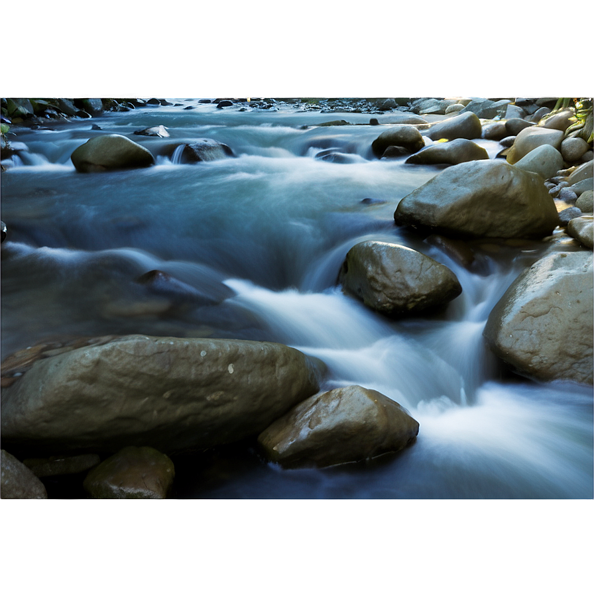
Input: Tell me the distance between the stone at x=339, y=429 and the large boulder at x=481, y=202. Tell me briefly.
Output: Straight line: 152 centimetres.
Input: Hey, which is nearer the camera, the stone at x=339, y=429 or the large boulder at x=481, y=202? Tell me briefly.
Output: Going with the stone.
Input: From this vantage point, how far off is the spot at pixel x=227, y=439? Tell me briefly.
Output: Estimated at 249 centimetres.
